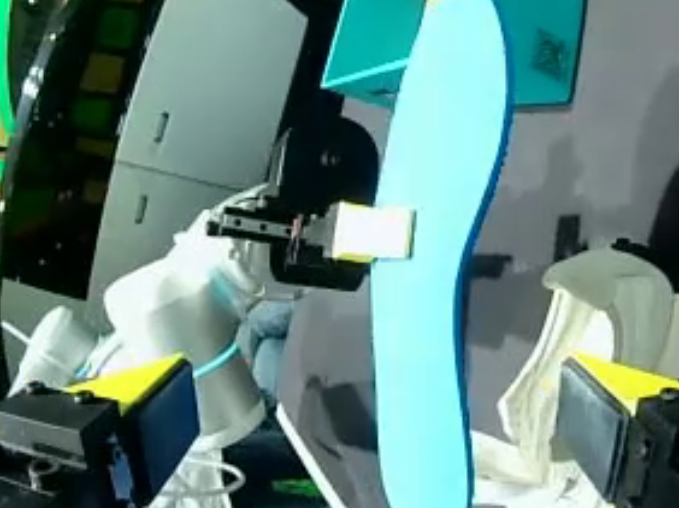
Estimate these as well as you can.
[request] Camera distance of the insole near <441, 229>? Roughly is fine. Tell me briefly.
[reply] Estimated at 20 centimetres.
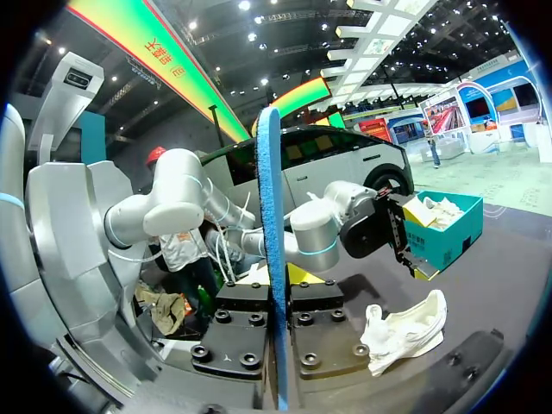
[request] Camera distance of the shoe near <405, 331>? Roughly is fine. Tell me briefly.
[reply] Estimated at 20 centimetres.
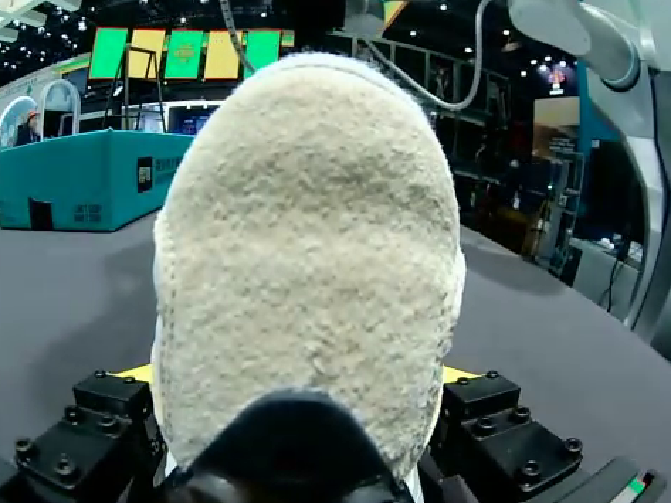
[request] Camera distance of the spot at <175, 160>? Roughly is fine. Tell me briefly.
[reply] Estimated at 52 centimetres.
